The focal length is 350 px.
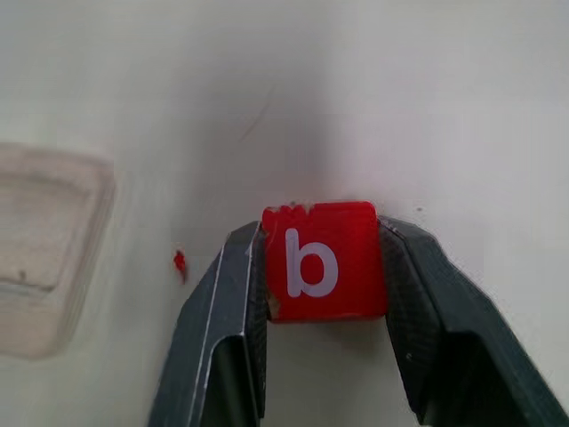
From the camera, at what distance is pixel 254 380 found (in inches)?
2.51

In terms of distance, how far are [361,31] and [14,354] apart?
148 millimetres

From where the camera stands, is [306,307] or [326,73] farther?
[326,73]

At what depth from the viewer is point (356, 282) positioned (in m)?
0.087

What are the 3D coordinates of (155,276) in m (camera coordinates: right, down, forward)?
(-0.038, 0.019, 0.105)

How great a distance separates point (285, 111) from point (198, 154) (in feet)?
0.102

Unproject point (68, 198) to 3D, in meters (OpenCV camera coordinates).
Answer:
(-0.067, -0.005, 0.109)

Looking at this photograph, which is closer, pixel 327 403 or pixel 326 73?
pixel 327 403

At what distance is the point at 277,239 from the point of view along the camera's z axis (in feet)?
0.304

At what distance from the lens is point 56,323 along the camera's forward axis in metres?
0.102

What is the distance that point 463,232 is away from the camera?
0.099 meters

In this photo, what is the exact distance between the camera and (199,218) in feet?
0.355

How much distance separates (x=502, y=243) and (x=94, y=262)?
11.9 cm

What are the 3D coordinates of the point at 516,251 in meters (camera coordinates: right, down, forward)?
(0.065, 0.010, 0.096)

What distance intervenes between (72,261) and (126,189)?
0.089ft

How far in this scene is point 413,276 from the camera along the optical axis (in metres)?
0.068

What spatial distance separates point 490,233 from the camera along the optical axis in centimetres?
9.8

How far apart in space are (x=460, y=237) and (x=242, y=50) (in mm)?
92

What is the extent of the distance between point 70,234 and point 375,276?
3.58 inches

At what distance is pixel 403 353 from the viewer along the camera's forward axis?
0.073 metres
